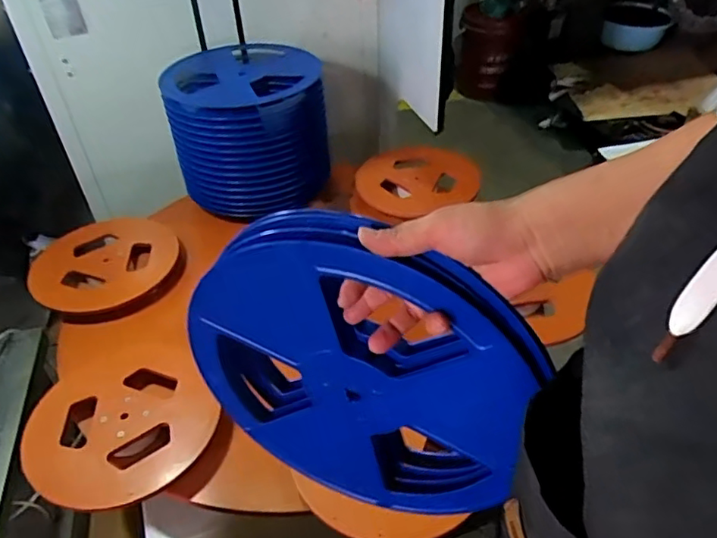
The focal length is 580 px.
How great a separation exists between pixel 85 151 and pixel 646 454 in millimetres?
1439

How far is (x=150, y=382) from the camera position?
90.7cm

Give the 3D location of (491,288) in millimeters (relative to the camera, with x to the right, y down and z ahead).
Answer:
(91, 13, 396)

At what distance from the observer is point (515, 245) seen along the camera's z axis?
0.375m

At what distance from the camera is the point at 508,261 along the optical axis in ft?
1.248

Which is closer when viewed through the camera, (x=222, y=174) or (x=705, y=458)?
(x=705, y=458)

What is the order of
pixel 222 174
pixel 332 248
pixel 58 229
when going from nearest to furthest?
pixel 332 248, pixel 222 174, pixel 58 229

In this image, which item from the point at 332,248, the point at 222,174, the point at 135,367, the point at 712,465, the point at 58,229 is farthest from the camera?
the point at 58,229

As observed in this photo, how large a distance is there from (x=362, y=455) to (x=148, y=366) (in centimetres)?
49.0

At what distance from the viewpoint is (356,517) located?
2.301 feet

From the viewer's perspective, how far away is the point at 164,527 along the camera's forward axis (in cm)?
83.1

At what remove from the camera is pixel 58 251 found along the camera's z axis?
114.3 centimetres

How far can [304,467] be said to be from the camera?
0.606 meters

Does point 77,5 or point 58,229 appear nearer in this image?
point 77,5

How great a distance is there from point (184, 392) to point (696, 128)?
76.0 centimetres

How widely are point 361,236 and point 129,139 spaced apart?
1205 mm

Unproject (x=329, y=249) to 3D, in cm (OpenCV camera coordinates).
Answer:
(-2.1, -1.4, 41.0)

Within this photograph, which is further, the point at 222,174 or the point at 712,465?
the point at 222,174

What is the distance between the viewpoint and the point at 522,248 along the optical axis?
0.375 metres

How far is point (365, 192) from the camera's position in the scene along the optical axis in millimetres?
1279

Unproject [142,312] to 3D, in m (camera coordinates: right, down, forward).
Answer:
(-0.407, 0.082, 1.090)

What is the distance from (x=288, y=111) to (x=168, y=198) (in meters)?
0.579

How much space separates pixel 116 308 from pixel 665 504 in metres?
1.023
